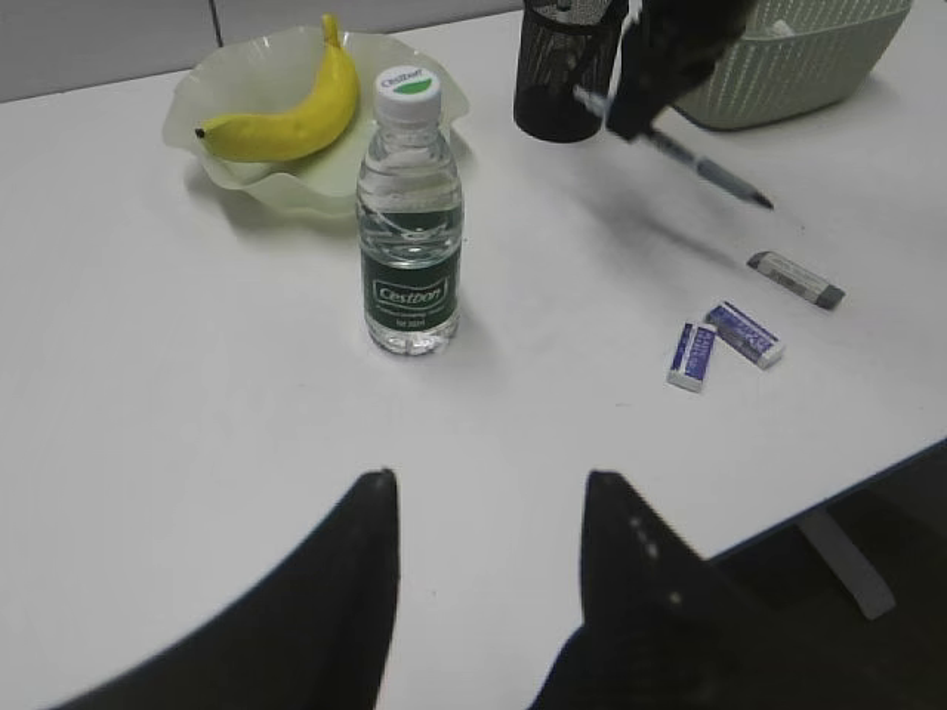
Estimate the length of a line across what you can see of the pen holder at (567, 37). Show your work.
True size ≈ 7.2 cm
Edge pixels: (519, 64), (610, 73)
Apparent size = sqrt((610 - 519)^2 + (73 - 64)^2) = 91 px
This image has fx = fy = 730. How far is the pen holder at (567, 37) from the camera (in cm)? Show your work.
Depth = focal length * true size / apparent size = 730 * 7.2 / 91 = 57.8 cm
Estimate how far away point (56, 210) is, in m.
0.521
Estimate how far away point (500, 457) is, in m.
0.406
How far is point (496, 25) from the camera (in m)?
0.735
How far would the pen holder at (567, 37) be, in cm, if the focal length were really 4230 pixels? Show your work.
Depth = focal length * true size / apparent size = 4230 * 7.2 / 91 = 334.7 cm
